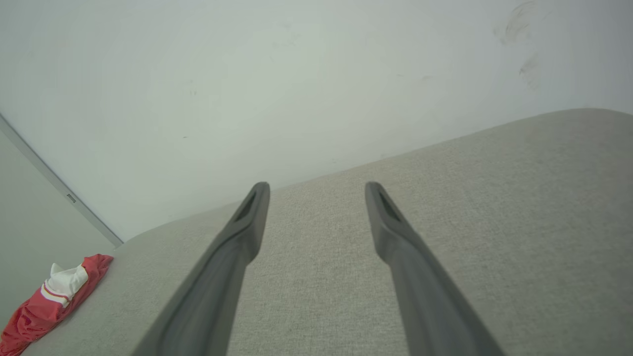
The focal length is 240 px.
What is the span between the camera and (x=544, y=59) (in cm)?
48.2

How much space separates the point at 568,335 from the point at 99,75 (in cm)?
98.5

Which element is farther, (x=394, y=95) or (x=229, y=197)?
(x=229, y=197)

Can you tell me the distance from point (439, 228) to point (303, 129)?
0.450 metres

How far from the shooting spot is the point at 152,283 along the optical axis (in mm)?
388

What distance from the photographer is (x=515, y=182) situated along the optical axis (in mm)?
268

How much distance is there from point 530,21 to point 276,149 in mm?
624

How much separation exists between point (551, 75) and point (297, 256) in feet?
2.121

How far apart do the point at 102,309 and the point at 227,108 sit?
0.490 metres

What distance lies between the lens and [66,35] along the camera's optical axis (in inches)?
23.50

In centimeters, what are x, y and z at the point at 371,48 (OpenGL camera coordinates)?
(12.3, 27.5, -52.1)

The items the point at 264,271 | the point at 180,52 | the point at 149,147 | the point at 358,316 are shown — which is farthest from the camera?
the point at 149,147

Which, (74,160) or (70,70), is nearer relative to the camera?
(70,70)

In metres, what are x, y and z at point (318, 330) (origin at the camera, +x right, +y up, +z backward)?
(0.003, -0.140, -0.215)

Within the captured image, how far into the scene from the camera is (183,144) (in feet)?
2.330

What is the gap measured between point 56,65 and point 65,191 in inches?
19.10

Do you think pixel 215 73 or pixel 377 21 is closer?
pixel 377 21

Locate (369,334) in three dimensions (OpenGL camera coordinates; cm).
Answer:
(4.5, -13.2, -19.6)

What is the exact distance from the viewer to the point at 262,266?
0.312m

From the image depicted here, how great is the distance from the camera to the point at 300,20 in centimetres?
51.4

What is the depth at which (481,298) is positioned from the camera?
0.607 feet

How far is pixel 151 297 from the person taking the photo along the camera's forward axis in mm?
352

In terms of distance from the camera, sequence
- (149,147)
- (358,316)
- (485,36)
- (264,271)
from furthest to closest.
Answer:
1. (149,147)
2. (485,36)
3. (264,271)
4. (358,316)
